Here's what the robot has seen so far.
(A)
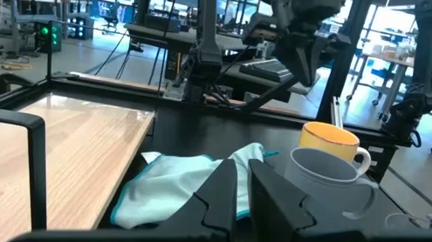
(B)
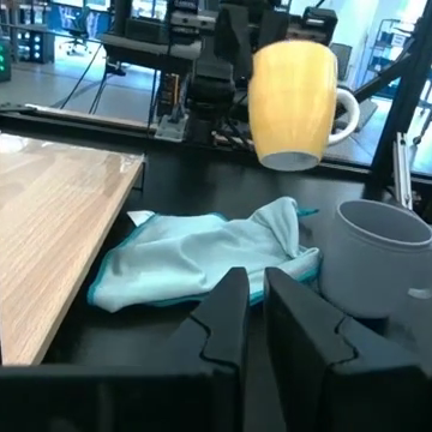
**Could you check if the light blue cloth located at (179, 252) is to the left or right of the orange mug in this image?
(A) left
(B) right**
(A) left

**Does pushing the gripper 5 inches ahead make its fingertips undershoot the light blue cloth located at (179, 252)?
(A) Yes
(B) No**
(A) Yes

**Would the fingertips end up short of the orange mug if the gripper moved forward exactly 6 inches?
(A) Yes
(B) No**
(A) Yes

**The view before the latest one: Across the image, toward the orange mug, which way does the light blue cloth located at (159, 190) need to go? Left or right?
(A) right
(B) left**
(A) right

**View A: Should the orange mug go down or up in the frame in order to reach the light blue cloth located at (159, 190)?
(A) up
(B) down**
(B) down

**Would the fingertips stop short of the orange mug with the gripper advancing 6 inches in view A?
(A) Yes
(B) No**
(A) Yes

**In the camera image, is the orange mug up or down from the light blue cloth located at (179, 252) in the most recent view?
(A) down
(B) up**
(B) up

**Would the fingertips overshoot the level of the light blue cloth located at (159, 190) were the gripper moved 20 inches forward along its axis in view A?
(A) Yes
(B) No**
(A) Yes

